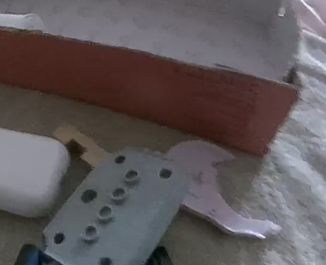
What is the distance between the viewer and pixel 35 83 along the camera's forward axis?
181 mm

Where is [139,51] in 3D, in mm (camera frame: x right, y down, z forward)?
(-10, -39, 144)

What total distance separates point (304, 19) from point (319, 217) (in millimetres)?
272

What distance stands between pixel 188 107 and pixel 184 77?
2.0 cm

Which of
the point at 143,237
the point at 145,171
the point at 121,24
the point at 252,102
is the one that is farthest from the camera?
the point at 121,24

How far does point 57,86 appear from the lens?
178mm

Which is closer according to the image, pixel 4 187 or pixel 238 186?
pixel 4 187

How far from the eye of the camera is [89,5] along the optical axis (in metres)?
0.270

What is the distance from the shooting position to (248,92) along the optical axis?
146mm

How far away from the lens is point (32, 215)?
4.97 inches

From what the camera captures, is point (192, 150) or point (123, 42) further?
point (123, 42)

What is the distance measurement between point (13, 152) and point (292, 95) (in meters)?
0.139

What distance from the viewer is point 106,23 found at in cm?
24.7

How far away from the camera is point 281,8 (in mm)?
231

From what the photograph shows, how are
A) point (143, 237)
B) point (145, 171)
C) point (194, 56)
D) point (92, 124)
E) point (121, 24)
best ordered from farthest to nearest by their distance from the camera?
point (121, 24), point (194, 56), point (92, 124), point (145, 171), point (143, 237)

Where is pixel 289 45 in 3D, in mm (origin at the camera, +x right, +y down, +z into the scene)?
(90, -61, 194)

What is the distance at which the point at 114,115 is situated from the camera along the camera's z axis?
0.180 metres

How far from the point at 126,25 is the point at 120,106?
0.336 ft

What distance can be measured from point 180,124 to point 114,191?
6.7cm

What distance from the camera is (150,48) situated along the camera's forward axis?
227 mm

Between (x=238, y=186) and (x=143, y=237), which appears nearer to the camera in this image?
(x=143, y=237)

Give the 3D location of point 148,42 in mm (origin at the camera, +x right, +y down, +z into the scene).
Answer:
(-9, -70, 232)

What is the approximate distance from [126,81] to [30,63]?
0.197ft
